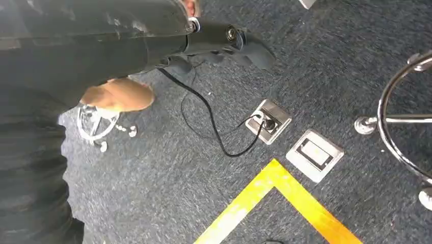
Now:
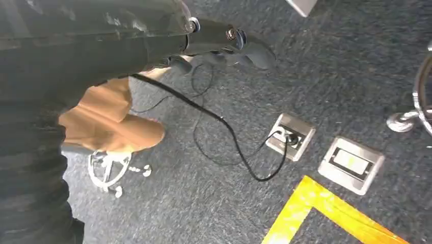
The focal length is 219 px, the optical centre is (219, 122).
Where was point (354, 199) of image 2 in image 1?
[310, 185]
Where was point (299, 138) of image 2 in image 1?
[276, 125]
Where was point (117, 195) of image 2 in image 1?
[102, 150]
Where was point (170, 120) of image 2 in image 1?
[162, 87]
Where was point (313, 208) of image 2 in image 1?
[274, 187]
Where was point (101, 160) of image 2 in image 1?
[90, 114]
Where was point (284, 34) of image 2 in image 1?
[283, 22]
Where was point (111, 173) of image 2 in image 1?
[98, 128]
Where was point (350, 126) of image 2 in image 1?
[322, 121]
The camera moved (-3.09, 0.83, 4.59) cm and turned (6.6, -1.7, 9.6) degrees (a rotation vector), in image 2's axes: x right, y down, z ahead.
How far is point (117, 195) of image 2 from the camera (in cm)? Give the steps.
Match in image 1: (102, 150)
Lens distortion: small
Corrected for the turn = (102, 150) rotated by (-6.6, 1.7, -9.6) degrees = (116, 194)
Shift in x = 116 - 117 = -1 px, too small to triangulate
Depth ≈ 106.8 cm
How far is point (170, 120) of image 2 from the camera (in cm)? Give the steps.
Match in image 1: (162, 87)
Lens distortion: small
Corrected for the turn = (162, 87) rotated by (-6.6, 1.7, -9.6) degrees = (166, 122)
Shift in x = 166 - 170 = -4 px, too small to triangulate
Depth ≈ 99.9 cm
